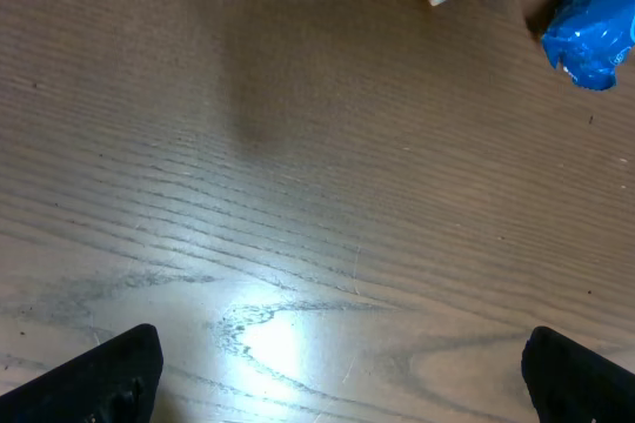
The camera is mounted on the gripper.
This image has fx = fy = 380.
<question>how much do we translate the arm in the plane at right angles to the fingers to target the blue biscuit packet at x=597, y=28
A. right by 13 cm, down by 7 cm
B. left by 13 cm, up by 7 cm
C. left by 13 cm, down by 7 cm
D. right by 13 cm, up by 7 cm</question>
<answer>D. right by 13 cm, up by 7 cm</answer>
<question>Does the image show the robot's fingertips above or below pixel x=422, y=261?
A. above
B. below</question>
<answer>B. below</answer>
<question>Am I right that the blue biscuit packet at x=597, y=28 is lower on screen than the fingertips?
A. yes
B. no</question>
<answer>B. no</answer>
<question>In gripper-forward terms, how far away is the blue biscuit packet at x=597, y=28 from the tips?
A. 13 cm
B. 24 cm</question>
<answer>A. 13 cm</answer>
